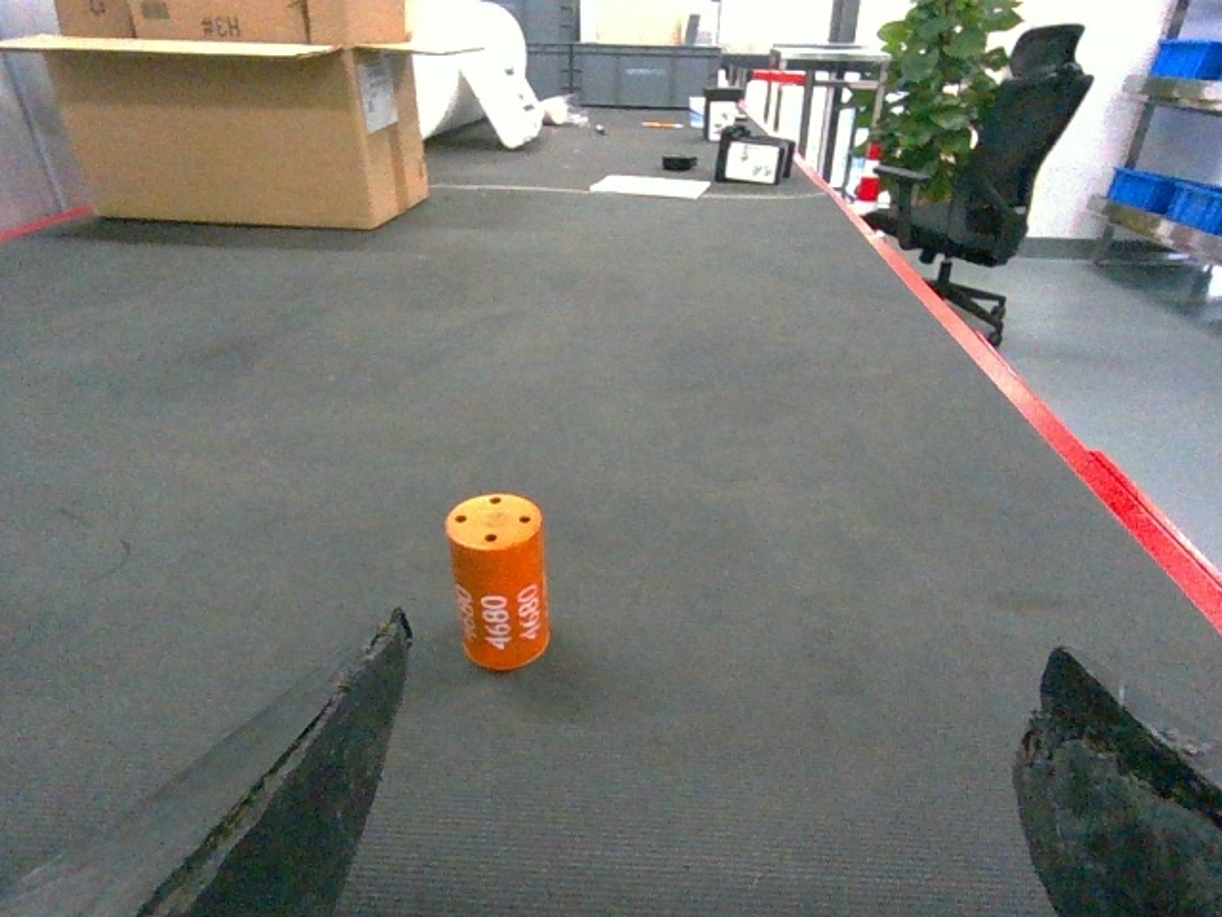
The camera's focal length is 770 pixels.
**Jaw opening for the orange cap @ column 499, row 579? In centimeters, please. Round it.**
Roughly 4 centimeters

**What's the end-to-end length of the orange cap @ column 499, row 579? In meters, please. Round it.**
Roughly 0.09 meters

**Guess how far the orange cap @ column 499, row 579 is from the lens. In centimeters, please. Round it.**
Roughly 36 centimeters

